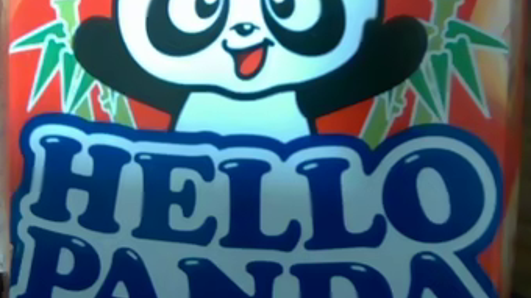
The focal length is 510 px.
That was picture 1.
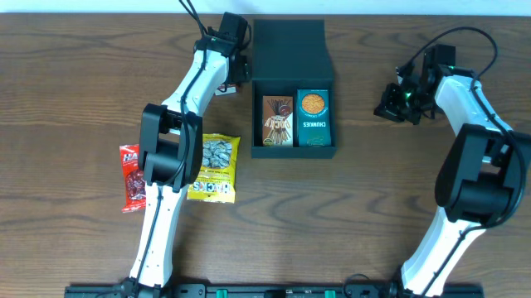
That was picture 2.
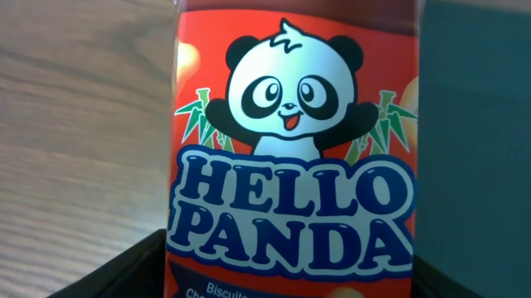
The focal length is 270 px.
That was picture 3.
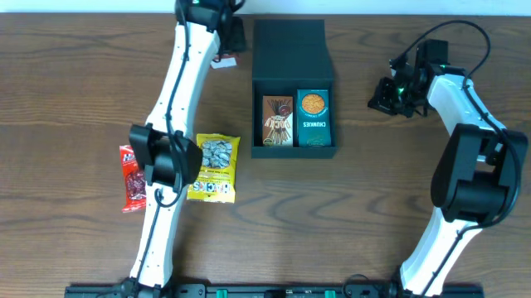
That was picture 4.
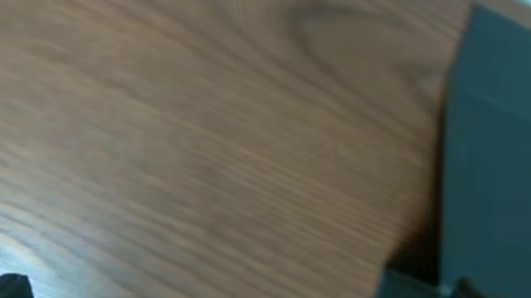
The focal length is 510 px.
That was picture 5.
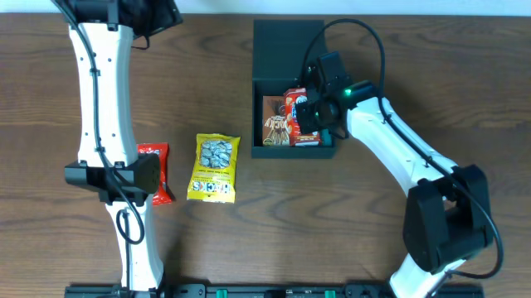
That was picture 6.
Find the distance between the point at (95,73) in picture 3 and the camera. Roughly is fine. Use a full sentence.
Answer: The camera's distance to the point at (95,73) in picture 3 comes out to 25 centimeters.
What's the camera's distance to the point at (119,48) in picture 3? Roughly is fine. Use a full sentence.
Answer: From the lens, the point at (119,48) in picture 3 is about 25 centimeters away.
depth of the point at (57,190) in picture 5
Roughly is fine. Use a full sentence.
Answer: The point at (57,190) in picture 5 lies at roughly 36 centimeters from the camera.
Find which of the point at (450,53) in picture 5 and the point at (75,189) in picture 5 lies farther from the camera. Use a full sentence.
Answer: Of the pair the point at (450,53) in picture 5 and the point at (75,189) in picture 5, the one farther out is the point at (450,53) in picture 5.
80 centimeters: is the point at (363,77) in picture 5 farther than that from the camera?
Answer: No
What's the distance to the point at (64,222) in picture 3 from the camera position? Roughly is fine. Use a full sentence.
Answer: The scene depth at the point at (64,222) in picture 3 is 25 centimeters.
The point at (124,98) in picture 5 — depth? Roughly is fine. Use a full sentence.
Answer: From where the picture was taken, the point at (124,98) in picture 5 is about 38 centimeters away.
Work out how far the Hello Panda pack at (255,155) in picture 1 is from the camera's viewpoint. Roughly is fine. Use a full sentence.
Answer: Looking through the camera, the Hello Panda pack at (255,155) in picture 1 is about 6 centimeters away.
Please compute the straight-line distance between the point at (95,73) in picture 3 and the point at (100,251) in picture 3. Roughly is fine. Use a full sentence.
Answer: As the crow flies, the point at (95,73) in picture 3 to the point at (100,251) in picture 3 is 17 centimeters.
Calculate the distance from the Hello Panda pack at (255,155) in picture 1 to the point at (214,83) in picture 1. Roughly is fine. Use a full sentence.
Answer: The real-world distance between the Hello Panda pack at (255,155) in picture 1 and the point at (214,83) in picture 1 is approximately 1 centimeter.
